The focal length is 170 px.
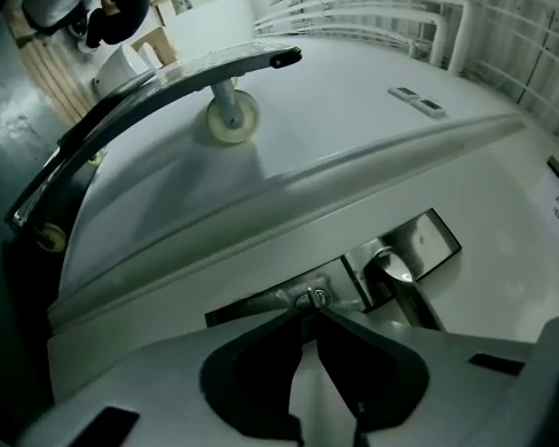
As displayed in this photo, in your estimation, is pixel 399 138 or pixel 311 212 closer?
pixel 311 212

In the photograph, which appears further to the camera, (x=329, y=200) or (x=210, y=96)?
(x=210, y=96)

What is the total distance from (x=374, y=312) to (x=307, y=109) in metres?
0.51

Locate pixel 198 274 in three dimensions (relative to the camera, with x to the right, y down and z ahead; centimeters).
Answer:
(-11.3, 7.0, 23.1)

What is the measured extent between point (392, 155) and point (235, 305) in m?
0.34

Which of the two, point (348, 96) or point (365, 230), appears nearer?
point (365, 230)

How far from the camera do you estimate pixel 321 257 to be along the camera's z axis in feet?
0.64

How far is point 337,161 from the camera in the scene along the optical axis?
27.6 centimetres

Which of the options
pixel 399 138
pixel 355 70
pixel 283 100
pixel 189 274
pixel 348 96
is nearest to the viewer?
pixel 189 274

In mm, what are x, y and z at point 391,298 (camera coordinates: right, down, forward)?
(116, 82, 151)

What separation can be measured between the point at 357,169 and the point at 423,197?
0.370 feet

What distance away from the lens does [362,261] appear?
6.72 inches

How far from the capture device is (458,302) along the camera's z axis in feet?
0.41

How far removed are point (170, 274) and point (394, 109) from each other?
2.142 ft

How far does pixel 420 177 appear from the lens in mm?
213

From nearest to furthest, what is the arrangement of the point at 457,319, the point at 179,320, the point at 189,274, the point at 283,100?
the point at 457,319 < the point at 179,320 < the point at 189,274 < the point at 283,100

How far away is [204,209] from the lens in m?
0.30

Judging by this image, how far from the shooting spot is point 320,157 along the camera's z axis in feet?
1.06

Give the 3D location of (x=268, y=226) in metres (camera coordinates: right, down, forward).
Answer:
(-0.016, 0.004, 0.251)

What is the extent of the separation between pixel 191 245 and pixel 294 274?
0.581 feet

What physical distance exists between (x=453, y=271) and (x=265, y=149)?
40.7 cm

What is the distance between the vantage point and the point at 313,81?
1.829 ft

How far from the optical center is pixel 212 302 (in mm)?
204
